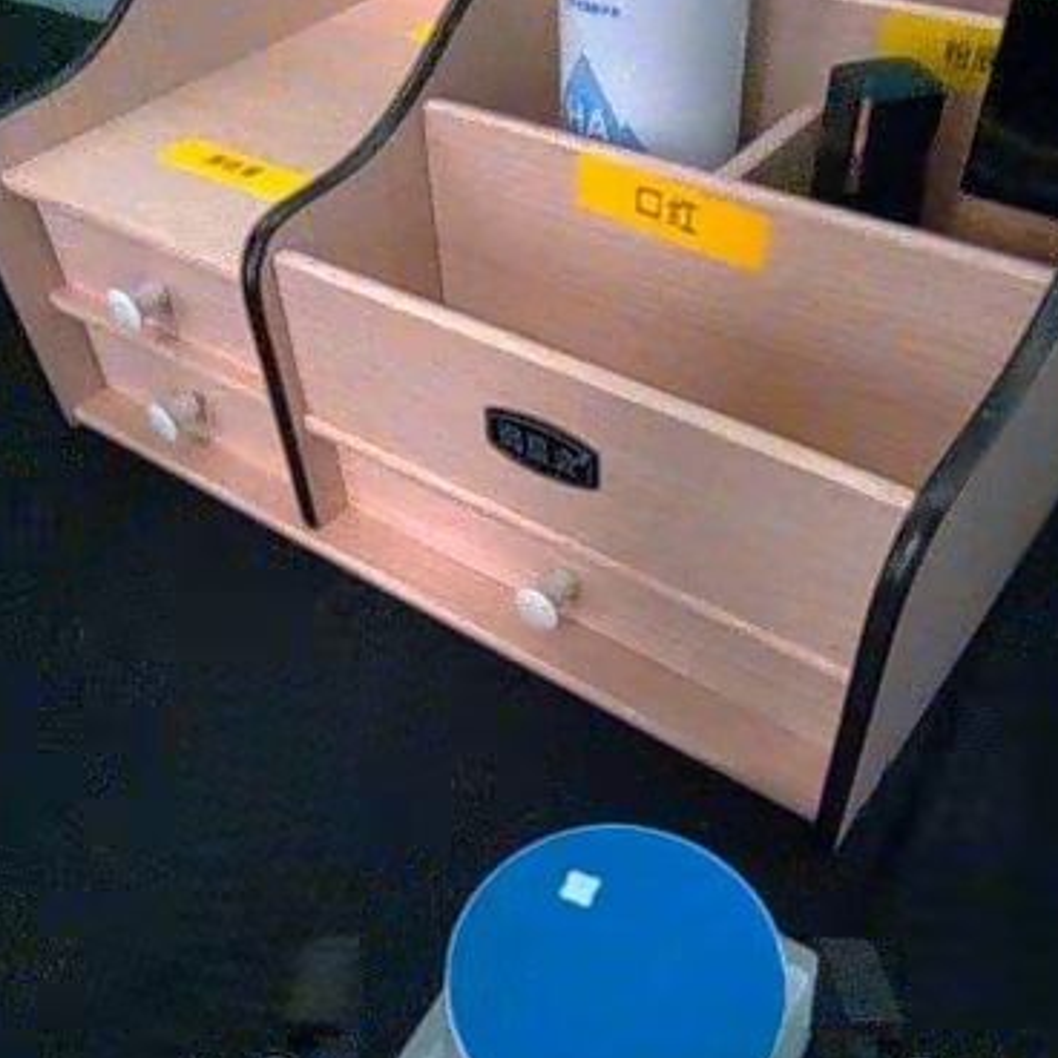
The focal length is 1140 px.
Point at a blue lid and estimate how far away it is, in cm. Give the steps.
Location: (616, 961)
Opposite edges: (447, 989), (783, 989)
Size in pixels = 783 - 447 = 336 px
Real size ~ 4.9 cm
Depth = focal length * real size / size in pixels = 1140 * 4.9 / 336 = 16.6 cm
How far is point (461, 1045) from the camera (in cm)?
16.3
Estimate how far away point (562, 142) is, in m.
0.263
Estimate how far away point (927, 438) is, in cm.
25.2
